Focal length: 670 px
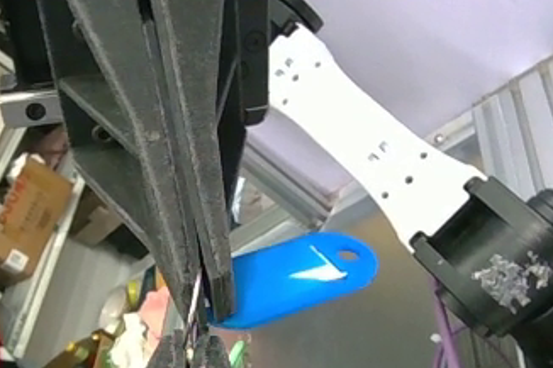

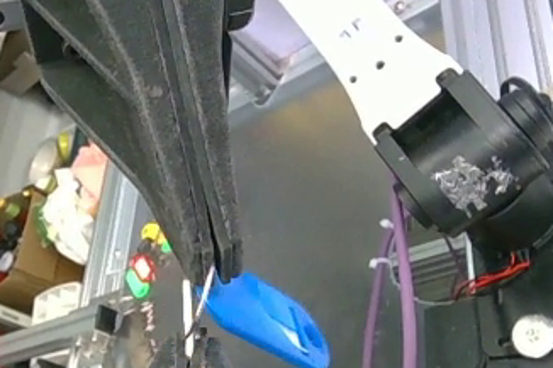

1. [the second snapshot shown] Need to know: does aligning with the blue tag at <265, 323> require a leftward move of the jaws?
No
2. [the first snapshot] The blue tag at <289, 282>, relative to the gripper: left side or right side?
right
